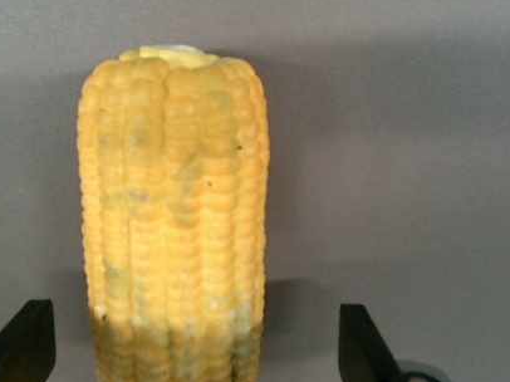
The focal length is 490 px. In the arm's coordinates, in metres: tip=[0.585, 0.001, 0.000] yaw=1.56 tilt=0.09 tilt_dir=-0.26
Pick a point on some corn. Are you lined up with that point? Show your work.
Corn: pixel (172, 135)
Spot straight below the gripper: (201, 314)
Error right in the picture ≈ -0.001 m
Error up in the picture ≈ 0.071 m
Picture right, in the arm's axes = (cos(yaw), sin(yaw)) = (cos(1.56), sin(1.56)) = (0.011, 1.000)
Picture up, in the arm's axes = (-sin(yaw), cos(yaw)) = (-1.000, 0.011)
Move = error right · picture right + error up · picture up = -0.001 · (0.011, 1.000) + 0.071 · (-1.000, 0.011) = (-0.071, 0.000) m
Target = tip + move = (0.585, 0.001) + (-0.071, 0.000) = (0.514, 0.001) m
Length of the move = √((-0.071)² + 0.000²) = 0.071 m
Lined up (within 0.02 m)? 0.071 ≥ 0.02, so no
